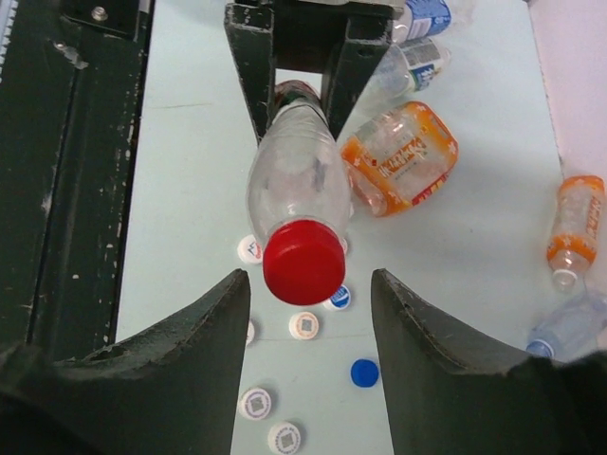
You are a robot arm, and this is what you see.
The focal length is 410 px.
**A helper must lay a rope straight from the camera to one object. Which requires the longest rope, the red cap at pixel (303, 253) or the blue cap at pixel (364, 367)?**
The blue cap

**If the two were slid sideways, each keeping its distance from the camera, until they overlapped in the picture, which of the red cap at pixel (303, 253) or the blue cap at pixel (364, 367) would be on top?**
The red cap

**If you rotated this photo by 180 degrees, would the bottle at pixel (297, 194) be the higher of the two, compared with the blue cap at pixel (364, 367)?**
No

